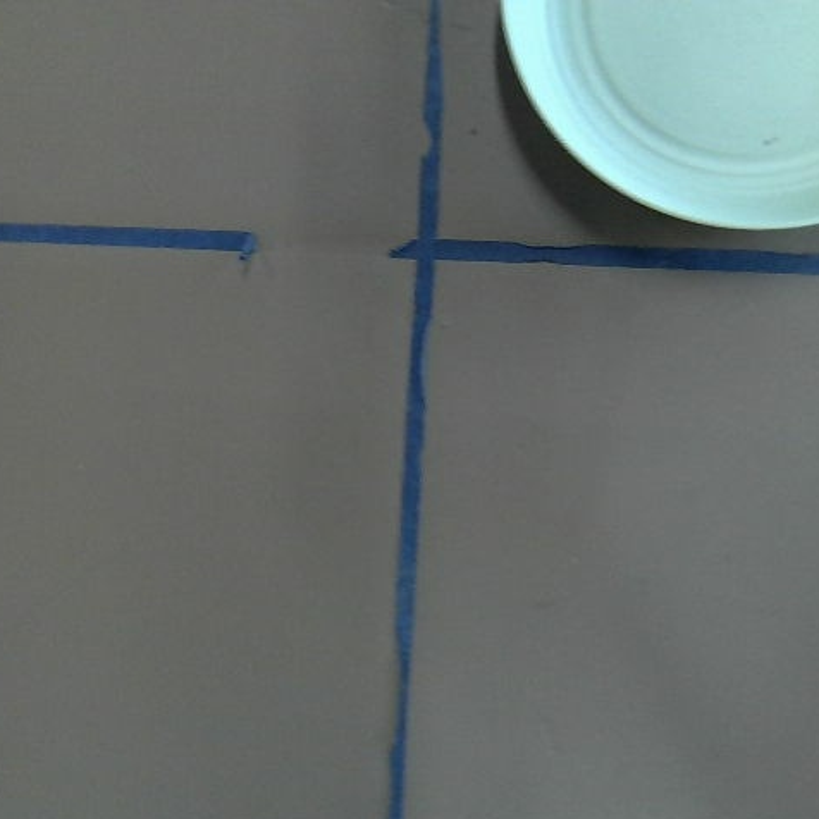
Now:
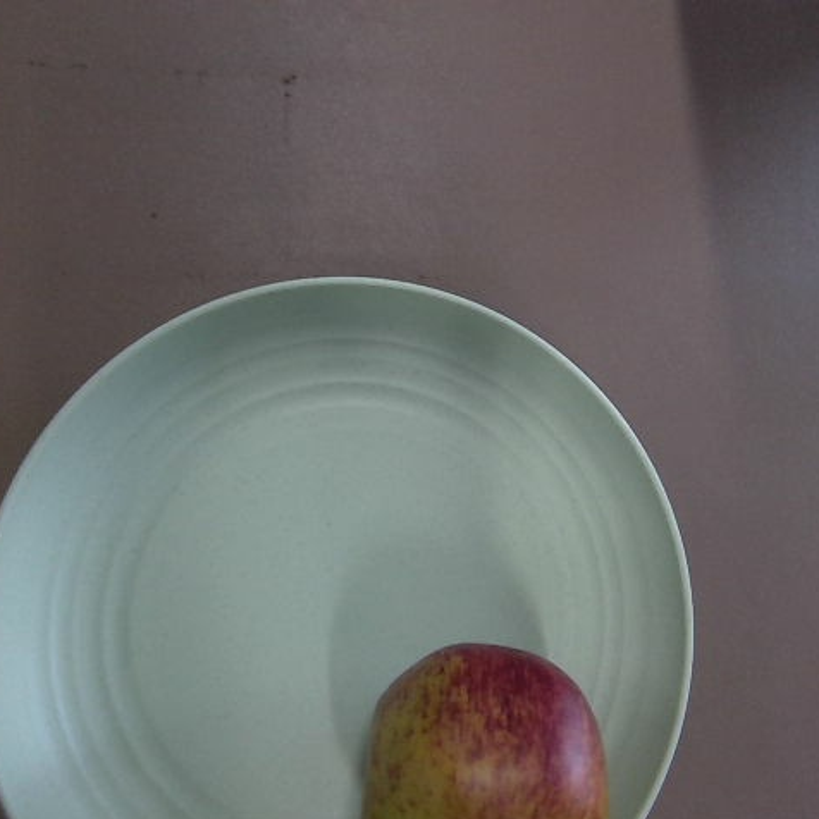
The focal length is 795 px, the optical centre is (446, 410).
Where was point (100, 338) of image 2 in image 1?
out of view
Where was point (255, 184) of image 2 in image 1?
out of view
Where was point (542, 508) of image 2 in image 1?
out of view
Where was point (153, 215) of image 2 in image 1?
out of view
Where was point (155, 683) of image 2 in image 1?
[613, 28]
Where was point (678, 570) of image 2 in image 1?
out of view
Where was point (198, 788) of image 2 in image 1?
[638, 101]
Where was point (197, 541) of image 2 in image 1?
out of view
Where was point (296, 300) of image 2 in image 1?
out of view
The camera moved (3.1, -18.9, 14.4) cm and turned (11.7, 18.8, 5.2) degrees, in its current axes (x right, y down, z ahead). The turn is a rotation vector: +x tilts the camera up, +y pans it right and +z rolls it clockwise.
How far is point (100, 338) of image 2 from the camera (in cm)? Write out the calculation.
Same point in image 1: out of view, so can't triangulate
Depth by eye ≈ 28.2 cm
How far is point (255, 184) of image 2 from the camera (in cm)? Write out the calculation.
Same point in image 1: out of view, so can't triangulate
Depth by eye ≈ 30.0 cm
